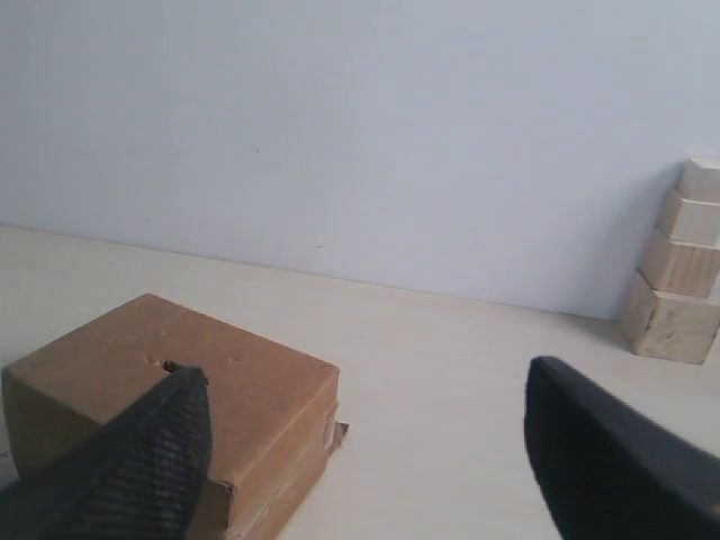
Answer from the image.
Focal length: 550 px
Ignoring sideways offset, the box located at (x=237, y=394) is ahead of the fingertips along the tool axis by 22 centimetres.
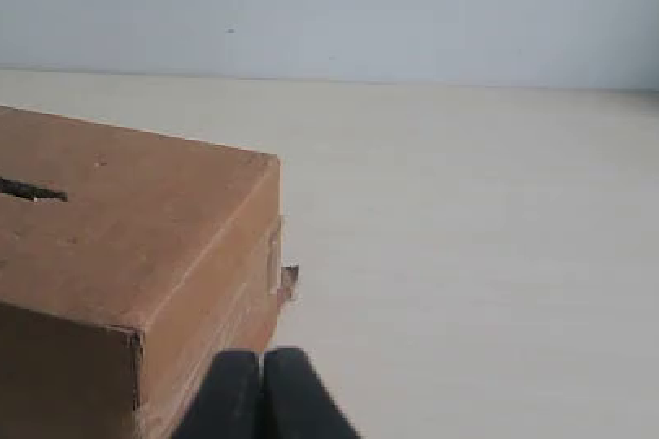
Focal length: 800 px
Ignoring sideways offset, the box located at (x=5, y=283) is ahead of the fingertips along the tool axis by 16 centimetres.
